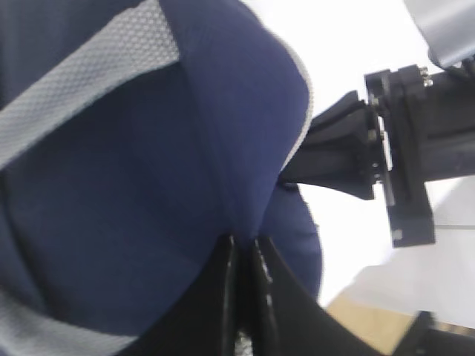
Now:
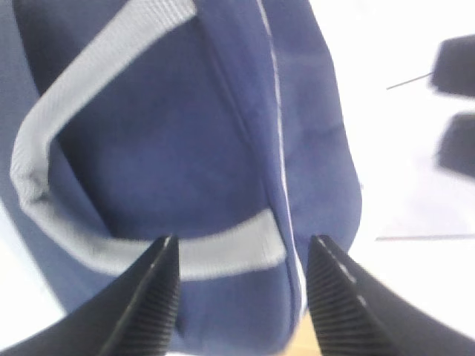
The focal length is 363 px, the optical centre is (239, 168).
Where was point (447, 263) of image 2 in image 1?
out of view
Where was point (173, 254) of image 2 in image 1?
on the gripper
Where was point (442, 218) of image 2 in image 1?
out of view
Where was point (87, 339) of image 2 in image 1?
on the gripper
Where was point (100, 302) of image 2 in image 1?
on the gripper
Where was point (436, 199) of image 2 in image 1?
out of view
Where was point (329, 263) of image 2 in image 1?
on the gripper
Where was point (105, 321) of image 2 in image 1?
on the gripper
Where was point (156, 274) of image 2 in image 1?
on the gripper
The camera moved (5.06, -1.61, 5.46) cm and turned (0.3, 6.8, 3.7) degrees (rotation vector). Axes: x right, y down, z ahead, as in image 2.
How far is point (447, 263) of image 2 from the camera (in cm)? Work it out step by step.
In image 1: out of view, so can't triangulate
Estimated depth ~ 60.5 cm
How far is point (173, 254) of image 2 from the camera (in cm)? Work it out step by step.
In image 1: it moves with the camera, so can't triangulate
Estimated depth ~ 10.6 cm
